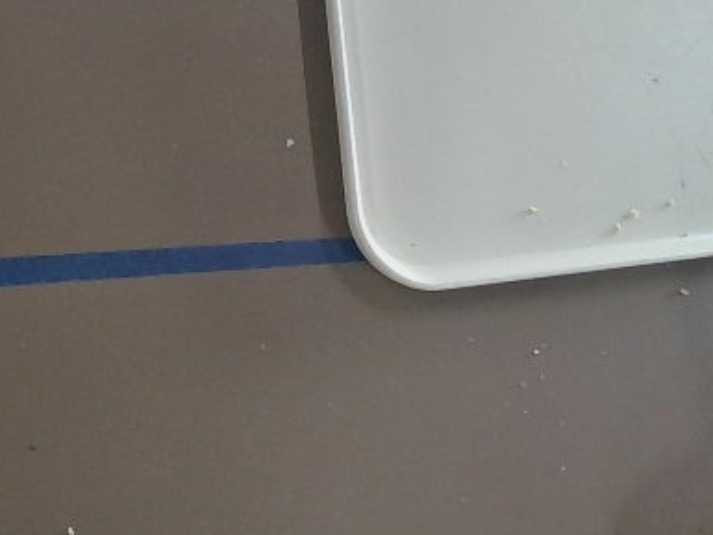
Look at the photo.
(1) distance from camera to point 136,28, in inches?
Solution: 11.8 in.
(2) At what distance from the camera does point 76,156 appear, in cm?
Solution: 29.0 cm.
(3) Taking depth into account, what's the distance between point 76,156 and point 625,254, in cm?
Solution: 23.4 cm.
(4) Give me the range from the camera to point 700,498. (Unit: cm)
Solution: 40.0 cm.
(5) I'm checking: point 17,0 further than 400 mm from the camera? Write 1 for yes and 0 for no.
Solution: 0
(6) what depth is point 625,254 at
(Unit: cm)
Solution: 38.4 cm.
